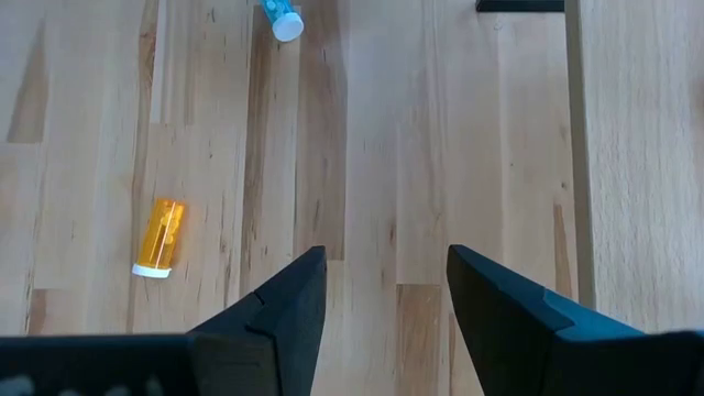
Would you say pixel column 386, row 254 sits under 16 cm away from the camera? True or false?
false
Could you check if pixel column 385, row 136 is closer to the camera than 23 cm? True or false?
false
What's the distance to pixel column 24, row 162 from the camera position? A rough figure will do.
roughly 31 cm
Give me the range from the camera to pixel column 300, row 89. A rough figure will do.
roughly 31 cm
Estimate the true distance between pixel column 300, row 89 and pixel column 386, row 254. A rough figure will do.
roughly 16 cm
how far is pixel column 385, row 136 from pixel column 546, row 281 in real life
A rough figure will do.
roughly 18 cm
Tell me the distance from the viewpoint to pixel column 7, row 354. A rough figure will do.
roughly 4 cm
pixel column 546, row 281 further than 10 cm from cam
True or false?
true
